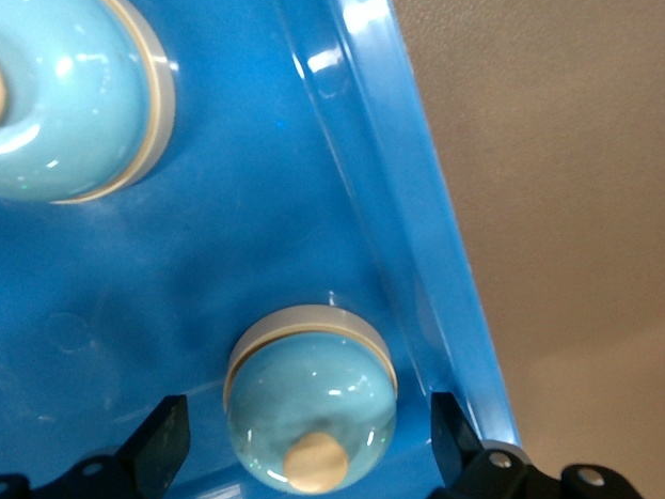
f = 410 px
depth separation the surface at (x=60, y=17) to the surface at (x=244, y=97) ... 0.04 m
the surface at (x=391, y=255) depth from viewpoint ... 0.13 m
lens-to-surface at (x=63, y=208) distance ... 0.13 m
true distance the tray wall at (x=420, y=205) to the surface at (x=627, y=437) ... 0.17 m
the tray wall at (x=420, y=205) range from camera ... 0.11 m
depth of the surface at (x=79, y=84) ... 0.09 m
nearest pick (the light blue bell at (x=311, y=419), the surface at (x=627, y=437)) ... the light blue bell at (x=311, y=419)
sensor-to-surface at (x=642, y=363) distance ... 0.17 m
